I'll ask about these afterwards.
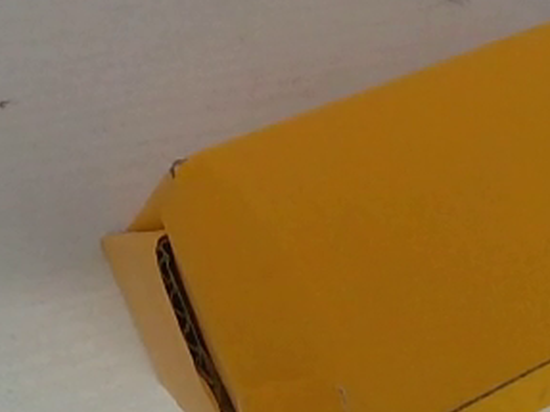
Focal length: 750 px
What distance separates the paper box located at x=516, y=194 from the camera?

3.7 inches

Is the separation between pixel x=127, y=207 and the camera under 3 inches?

nope

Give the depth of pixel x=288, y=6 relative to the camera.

7.8 inches

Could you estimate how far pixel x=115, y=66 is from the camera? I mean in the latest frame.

7.3 inches

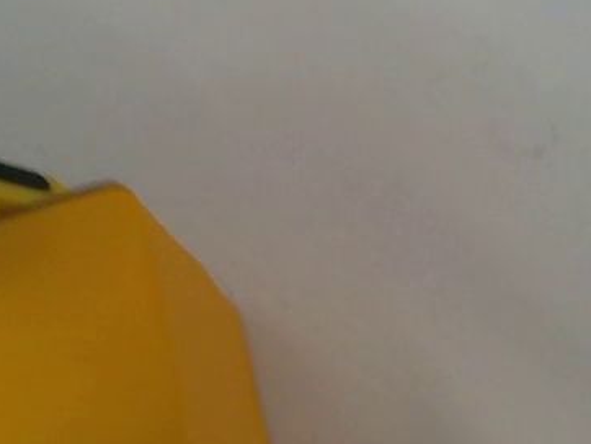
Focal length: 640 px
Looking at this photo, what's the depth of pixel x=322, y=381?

8.1 inches

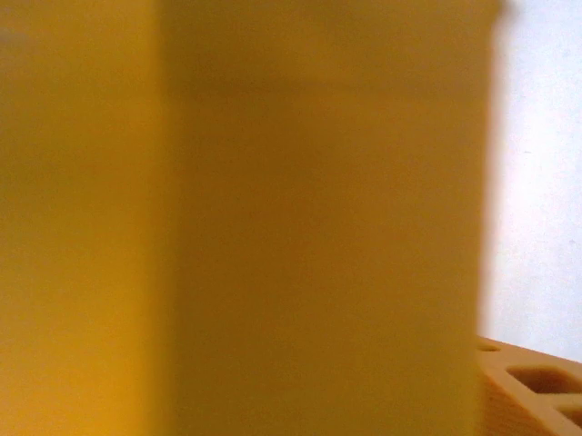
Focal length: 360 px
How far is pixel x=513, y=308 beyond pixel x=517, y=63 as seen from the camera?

1.0 inches

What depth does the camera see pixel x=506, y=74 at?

5.4 inches

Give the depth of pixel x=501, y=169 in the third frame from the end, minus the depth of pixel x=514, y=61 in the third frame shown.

-1.6 inches

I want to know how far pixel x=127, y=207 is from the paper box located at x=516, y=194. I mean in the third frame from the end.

4.5 inches

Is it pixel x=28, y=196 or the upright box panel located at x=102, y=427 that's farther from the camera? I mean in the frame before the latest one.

pixel x=28, y=196

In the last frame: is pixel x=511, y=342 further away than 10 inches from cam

nope

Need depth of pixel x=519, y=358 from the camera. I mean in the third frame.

2.9 inches

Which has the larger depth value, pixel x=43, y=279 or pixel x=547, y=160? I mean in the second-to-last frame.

pixel x=547, y=160

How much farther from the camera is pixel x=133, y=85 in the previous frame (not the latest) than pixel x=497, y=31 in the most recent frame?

5.0 inches

